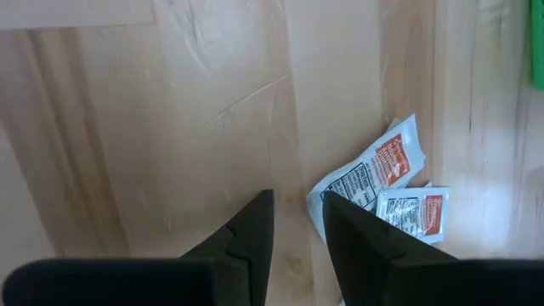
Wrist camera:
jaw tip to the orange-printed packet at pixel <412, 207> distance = 7.1 centimeters
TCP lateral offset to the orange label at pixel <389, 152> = 4.4 centimeters to the right
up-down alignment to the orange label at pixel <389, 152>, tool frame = 1.0 centimeters up
